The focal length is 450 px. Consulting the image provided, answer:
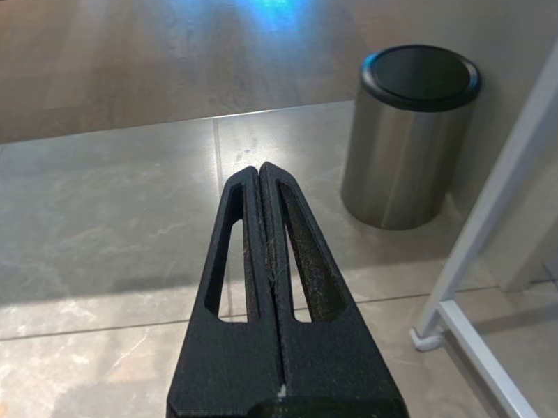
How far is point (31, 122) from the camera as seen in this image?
1214 millimetres

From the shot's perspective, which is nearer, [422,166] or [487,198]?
[487,198]

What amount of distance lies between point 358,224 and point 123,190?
1.815 feet

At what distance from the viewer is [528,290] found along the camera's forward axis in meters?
0.892

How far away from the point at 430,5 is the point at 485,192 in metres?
0.648

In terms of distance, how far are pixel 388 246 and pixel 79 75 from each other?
1082mm

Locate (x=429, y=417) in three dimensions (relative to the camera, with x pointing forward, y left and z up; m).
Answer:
(0.734, -0.231, -0.326)

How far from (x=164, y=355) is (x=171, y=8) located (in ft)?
4.397

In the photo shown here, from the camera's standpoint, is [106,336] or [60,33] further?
[60,33]

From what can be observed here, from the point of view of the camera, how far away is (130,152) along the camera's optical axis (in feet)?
3.711

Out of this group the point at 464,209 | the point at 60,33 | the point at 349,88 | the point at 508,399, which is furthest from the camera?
the point at 60,33

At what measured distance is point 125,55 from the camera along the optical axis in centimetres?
143.4

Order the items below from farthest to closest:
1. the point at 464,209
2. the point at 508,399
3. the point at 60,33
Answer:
1. the point at 60,33
2. the point at 464,209
3. the point at 508,399

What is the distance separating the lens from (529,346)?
2.701ft

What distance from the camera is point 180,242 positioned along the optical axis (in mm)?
952

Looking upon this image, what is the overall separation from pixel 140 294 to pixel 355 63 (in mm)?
943

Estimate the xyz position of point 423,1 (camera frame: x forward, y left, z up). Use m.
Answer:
(1.034, -0.320, 0.467)

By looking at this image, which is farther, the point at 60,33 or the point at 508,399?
the point at 60,33

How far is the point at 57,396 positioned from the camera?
74.2 cm

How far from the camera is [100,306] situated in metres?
0.853

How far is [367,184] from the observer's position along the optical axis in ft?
3.028

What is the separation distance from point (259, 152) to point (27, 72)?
34.60 inches

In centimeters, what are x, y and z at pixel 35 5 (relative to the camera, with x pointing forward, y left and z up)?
(170.0, 99.7, 83.9)
